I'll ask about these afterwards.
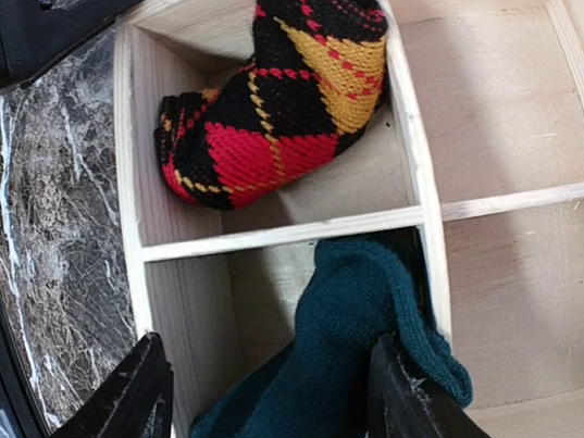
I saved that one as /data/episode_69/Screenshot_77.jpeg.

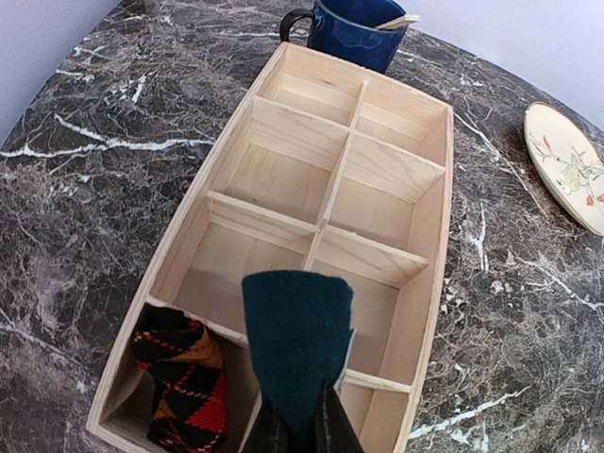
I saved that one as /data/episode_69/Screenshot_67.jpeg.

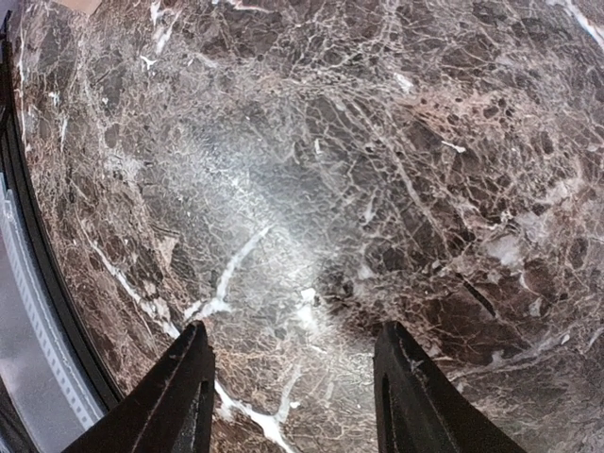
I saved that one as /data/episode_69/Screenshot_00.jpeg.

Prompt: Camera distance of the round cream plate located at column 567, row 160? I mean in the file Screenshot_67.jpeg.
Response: About 32.6 centimeters.

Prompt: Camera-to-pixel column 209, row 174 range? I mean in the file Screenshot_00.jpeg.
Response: The depth is 14.2 centimeters.

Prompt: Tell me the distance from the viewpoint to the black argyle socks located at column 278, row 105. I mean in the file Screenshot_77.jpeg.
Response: 9.6 centimeters or so.

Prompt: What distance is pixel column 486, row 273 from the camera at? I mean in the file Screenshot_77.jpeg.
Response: It's about 11.6 centimeters away.

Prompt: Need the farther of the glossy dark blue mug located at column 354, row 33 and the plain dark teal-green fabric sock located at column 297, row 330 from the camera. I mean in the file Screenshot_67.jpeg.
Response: Farther: the glossy dark blue mug

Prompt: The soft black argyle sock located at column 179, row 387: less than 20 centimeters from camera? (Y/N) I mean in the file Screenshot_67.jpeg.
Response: Y

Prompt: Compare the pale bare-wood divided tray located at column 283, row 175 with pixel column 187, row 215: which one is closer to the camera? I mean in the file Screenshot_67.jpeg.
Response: Should be pixel column 187, row 215.

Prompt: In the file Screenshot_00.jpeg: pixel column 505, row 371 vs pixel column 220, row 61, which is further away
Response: Farther: pixel column 220, row 61

